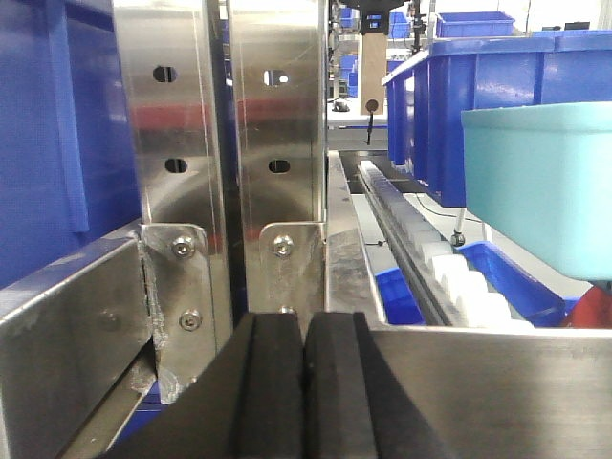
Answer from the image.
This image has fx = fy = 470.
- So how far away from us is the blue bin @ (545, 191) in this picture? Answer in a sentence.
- The z-distance from the camera to the blue bin @ (545, 191) is 31.1 cm.
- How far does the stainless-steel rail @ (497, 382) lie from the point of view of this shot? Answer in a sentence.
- By my estimate, the stainless-steel rail @ (497, 382) is 16.7 cm from the camera.
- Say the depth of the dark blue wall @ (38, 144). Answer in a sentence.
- In this image, the depth of the dark blue wall @ (38, 144) is roughly 28.1 cm.
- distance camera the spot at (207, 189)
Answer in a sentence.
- The spot at (207, 189) appears at a camera distance of 26.4 cm.
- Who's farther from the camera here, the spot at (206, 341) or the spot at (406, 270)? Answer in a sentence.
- Looking at the spot at (206, 341) and the spot at (406, 270), the one further back is the spot at (406, 270).
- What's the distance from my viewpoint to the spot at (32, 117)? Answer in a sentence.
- Along the camera's viewing axis, the spot at (32, 117) is 27.4 cm out.
